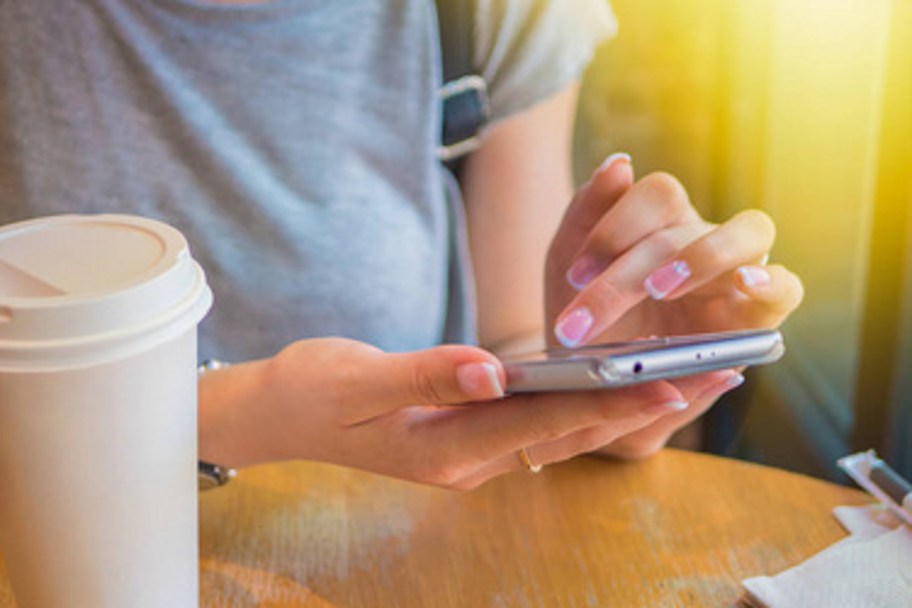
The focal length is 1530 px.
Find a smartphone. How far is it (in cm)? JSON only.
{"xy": [643, 361], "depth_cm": 50.5}
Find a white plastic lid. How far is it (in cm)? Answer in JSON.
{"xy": [62, 293], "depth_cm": 50.7}
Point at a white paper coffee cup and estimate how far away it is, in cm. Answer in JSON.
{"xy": [81, 431], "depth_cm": 50.9}
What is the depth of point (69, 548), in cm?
53.4
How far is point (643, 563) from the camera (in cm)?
63.5
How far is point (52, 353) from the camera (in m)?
0.49
